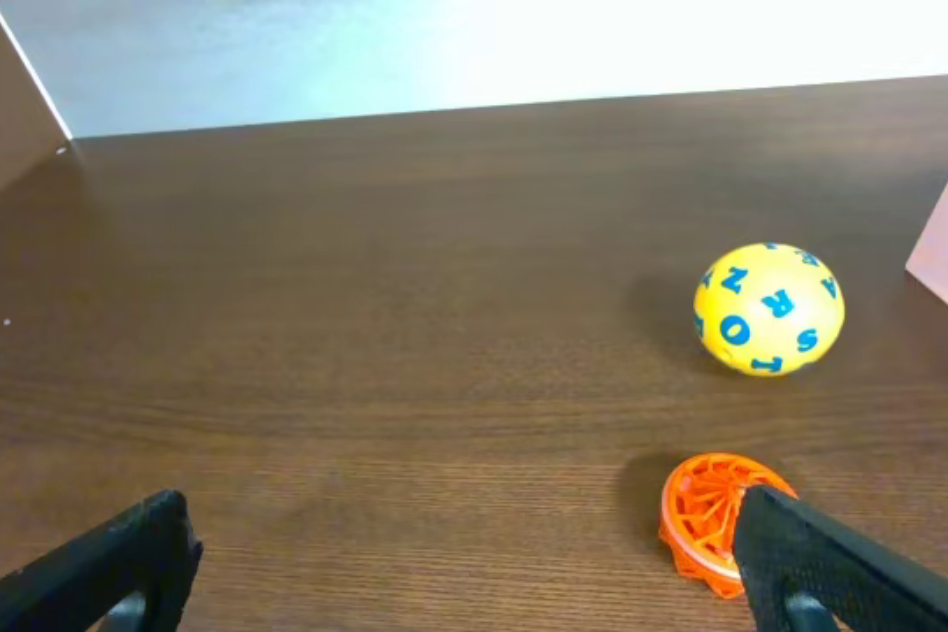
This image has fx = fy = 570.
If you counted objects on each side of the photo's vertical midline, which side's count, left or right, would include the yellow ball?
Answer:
right
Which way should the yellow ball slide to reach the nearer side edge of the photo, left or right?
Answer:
right
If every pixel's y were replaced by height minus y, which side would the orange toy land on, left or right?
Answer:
right
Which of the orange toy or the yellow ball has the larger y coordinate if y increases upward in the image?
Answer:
the yellow ball
